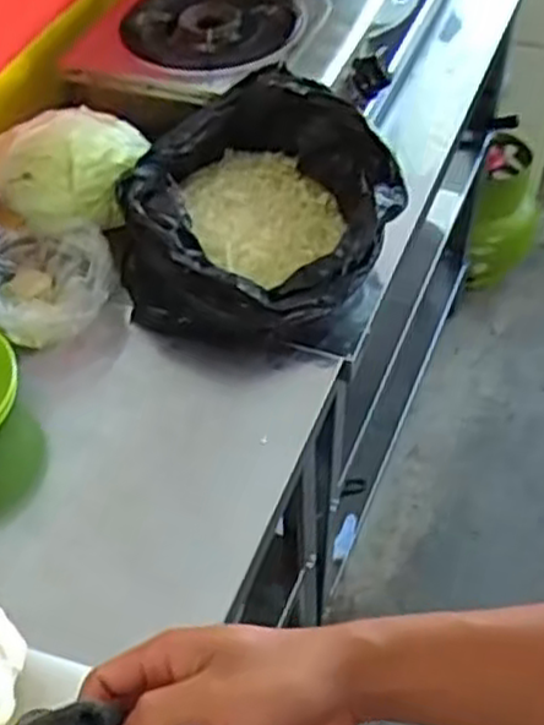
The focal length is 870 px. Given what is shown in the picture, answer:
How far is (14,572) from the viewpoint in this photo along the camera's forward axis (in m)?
0.755

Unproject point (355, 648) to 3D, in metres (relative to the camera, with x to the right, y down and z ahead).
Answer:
(0.041, 0.141, 0.420)

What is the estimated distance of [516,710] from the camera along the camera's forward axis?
42.4 cm

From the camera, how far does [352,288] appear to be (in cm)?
89.3

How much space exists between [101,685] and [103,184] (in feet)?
2.001

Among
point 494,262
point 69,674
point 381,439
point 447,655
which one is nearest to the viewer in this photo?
point 447,655

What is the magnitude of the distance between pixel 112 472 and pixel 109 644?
156 millimetres

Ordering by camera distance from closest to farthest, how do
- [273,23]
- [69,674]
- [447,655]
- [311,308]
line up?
[447,655] → [69,674] → [311,308] → [273,23]

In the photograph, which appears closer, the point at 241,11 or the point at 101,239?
the point at 101,239

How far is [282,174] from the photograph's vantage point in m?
0.983

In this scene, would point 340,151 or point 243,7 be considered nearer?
point 340,151

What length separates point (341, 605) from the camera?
1502mm

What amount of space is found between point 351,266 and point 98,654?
1.439 feet

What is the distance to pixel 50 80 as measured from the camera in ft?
3.400

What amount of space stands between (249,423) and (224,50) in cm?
46.0

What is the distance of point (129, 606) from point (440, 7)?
1019 millimetres

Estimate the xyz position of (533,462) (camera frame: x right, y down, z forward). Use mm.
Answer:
(510, 198, 1707)

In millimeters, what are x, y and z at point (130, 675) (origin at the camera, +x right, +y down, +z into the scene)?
(-72, 160, 431)

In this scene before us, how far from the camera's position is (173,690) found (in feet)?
1.357

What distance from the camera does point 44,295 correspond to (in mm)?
933

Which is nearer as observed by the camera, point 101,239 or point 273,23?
point 101,239

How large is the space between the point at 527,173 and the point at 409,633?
5.352 feet

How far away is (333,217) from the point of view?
37.58 inches
